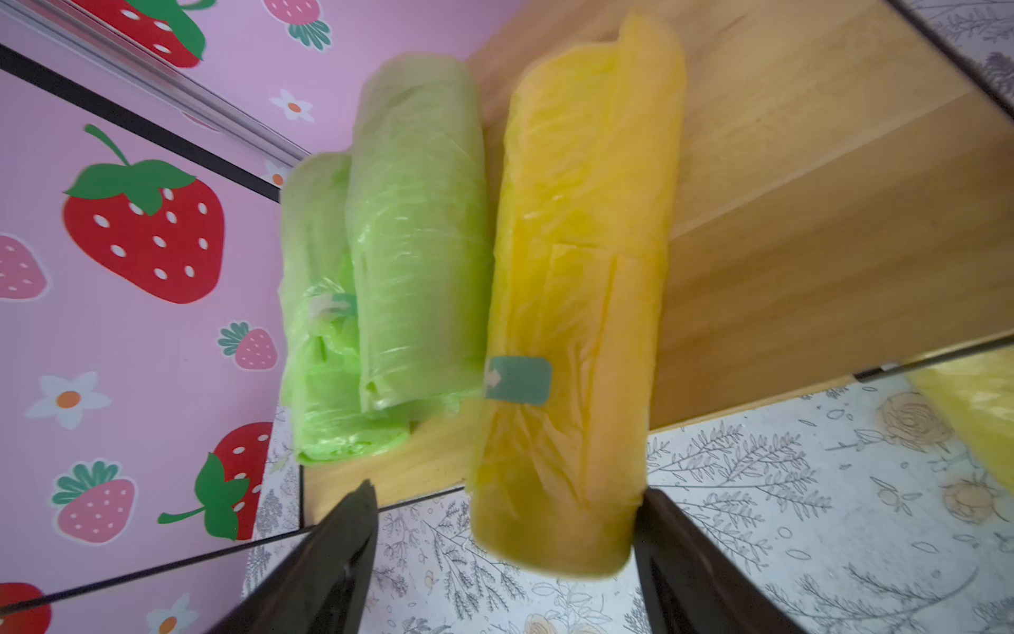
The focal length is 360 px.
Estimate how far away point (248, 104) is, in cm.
55.8
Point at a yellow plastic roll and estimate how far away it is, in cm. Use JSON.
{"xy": [557, 481], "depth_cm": 8.7}
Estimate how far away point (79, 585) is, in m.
0.421
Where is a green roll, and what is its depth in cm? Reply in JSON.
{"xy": [417, 216], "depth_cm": 13.0}
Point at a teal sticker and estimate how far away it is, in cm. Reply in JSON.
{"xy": [519, 377], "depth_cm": 9.6}
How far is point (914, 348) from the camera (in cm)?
8.7
